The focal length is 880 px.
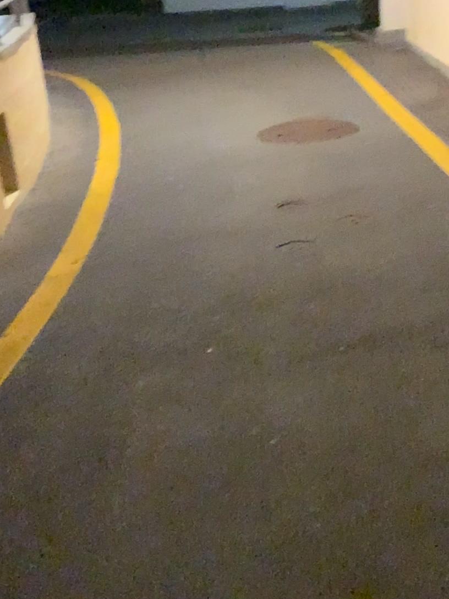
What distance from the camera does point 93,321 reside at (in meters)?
3.58

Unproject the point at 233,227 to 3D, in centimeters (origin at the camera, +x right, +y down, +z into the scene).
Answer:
(5, -37, 447)

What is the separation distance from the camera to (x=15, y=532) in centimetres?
240

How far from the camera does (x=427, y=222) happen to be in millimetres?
4284

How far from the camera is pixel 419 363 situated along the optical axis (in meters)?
3.00

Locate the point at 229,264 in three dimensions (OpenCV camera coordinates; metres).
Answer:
(0.02, -0.16, 4.03)

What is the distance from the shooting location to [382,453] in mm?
2523

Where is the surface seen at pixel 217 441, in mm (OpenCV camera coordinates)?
(-21, 420, 2681)

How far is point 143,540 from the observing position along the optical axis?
7.57 ft

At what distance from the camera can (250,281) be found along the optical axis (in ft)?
12.6

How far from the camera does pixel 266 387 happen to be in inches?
116

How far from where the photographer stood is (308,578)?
2.11m

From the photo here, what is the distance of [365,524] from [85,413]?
42.2 inches
